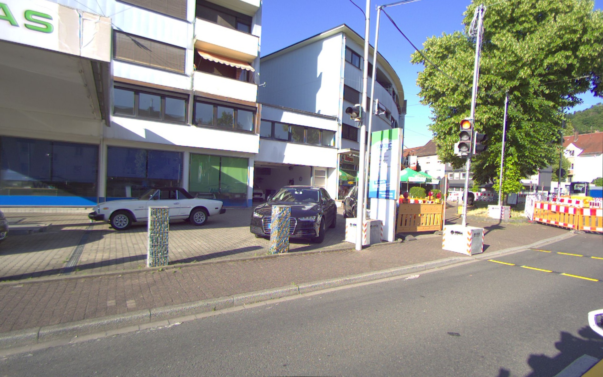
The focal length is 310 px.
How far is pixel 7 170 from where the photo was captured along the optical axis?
12.7 meters

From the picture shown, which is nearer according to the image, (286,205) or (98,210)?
(286,205)

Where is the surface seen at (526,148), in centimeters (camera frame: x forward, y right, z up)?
(1631, 1176, 213)

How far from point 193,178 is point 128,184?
3079mm

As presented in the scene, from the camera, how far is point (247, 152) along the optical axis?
18099 millimetres

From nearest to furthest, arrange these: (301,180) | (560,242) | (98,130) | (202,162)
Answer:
(560,242) → (98,130) → (202,162) → (301,180)

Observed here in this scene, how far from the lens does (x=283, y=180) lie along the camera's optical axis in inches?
988

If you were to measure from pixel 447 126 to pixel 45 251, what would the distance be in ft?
57.2

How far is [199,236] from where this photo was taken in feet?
27.0

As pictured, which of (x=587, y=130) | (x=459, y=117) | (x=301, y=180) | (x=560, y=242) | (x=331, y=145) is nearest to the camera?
(x=459, y=117)

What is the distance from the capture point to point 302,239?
8.24 metres

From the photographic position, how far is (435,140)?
16.7 metres

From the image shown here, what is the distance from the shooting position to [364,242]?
7.94 meters

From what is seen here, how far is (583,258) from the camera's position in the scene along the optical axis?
7.27 m

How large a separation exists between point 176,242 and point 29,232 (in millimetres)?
4427

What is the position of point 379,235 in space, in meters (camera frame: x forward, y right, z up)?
(8.39, 2.05, -1.17)

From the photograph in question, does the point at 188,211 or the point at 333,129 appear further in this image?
the point at 333,129

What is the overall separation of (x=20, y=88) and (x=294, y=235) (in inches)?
371

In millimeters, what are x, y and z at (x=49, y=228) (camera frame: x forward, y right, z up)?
(8695, -7141, -1020)

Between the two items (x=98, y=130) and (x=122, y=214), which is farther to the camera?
(x=98, y=130)

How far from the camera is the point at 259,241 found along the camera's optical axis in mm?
7826

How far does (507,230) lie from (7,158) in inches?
788

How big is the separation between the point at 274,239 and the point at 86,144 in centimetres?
1235
